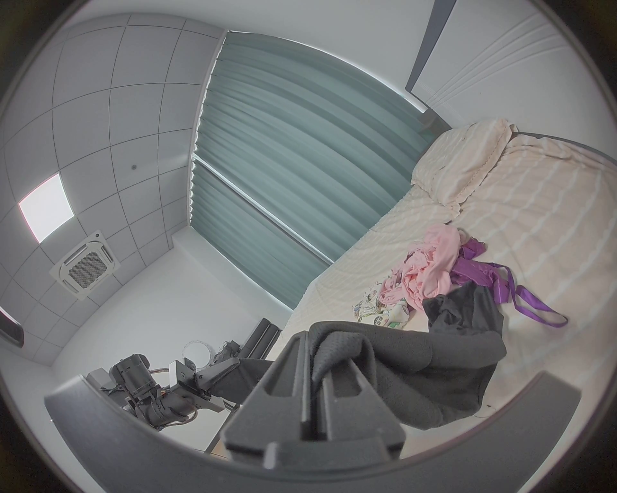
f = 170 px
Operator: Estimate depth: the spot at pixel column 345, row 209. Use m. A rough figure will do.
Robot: ~1.7 m.
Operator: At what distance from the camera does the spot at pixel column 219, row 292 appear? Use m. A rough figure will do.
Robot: ~2.9 m.
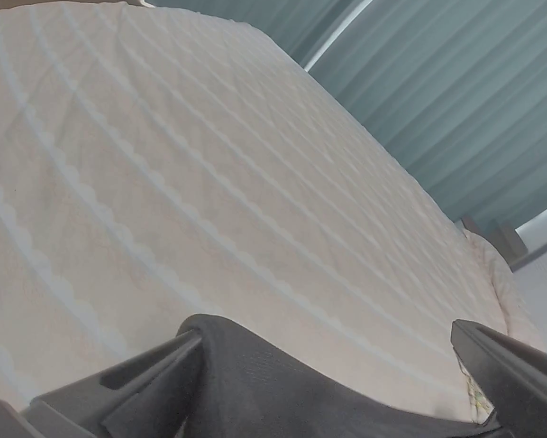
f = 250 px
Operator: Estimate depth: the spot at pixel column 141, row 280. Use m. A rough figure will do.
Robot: ~0.2 m.
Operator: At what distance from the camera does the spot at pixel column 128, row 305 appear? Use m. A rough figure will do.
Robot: ~0.2 m.
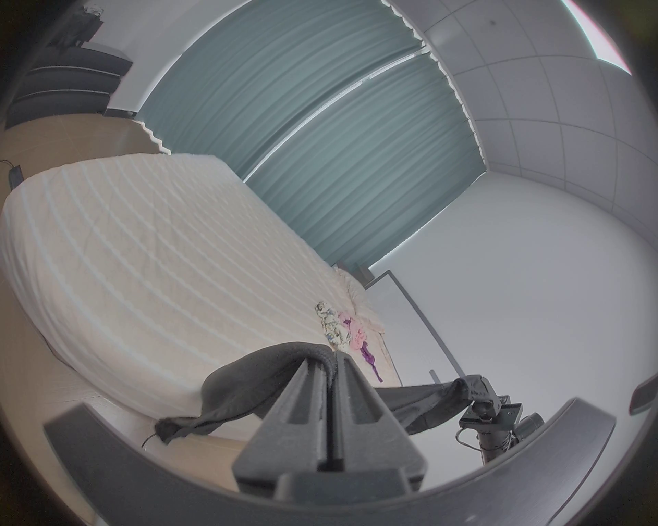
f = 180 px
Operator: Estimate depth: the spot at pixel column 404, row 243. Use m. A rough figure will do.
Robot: ~2.2 m.
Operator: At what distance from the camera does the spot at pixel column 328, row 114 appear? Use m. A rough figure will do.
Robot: ~1.4 m.
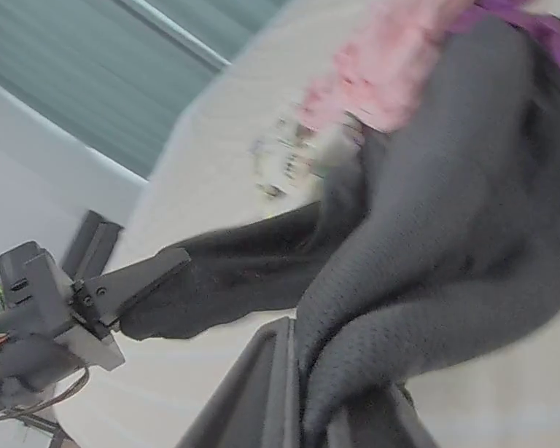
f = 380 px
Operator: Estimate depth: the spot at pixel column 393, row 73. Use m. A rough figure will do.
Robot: ~0.3 m.
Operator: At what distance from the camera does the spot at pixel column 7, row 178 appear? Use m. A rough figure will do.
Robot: ~2.6 m.
